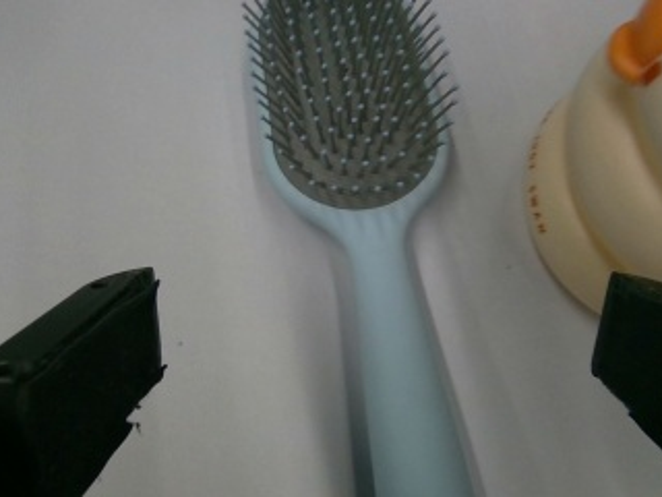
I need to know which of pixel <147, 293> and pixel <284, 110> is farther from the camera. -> pixel <284, 110>
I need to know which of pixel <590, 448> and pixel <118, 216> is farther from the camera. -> pixel <118, 216>
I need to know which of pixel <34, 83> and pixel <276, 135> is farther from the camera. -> pixel <34, 83>
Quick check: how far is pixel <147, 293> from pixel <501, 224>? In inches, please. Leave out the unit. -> 5.5
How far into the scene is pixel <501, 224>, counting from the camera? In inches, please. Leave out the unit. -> 7.0
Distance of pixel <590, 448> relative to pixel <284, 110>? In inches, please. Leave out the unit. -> 6.3
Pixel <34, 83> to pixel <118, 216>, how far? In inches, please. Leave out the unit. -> 3.0
